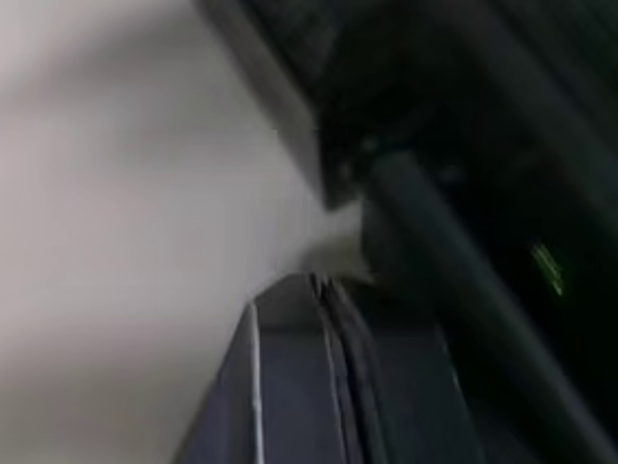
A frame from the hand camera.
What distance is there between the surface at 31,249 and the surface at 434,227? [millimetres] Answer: 54
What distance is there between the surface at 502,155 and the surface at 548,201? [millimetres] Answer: 6
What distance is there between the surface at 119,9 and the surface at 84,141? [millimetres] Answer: 21
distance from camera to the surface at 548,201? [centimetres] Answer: 7.3
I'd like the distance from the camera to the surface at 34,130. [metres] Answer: 0.113
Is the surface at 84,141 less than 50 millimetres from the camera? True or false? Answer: False
